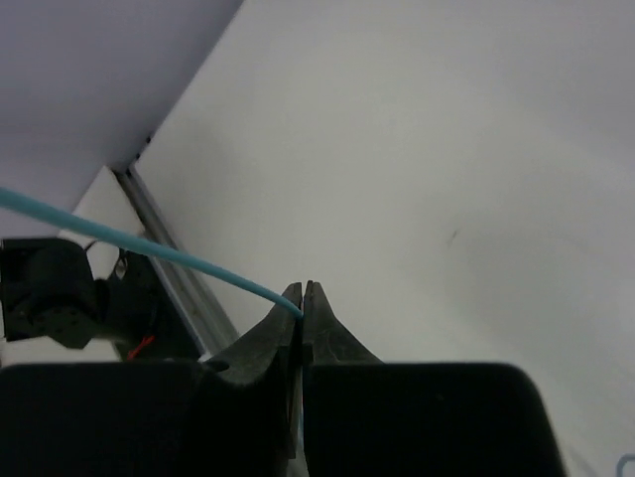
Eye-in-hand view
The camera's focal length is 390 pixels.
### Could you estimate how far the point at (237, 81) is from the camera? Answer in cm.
47.1cm.

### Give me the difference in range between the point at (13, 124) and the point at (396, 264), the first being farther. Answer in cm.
21.9cm.

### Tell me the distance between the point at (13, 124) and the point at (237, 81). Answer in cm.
30.8cm.

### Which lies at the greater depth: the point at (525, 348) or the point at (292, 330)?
The point at (525, 348).

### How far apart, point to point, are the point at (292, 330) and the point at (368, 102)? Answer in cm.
29.4cm.

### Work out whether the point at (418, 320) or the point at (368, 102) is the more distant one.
The point at (368, 102).

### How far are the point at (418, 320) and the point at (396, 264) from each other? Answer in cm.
4.4cm.

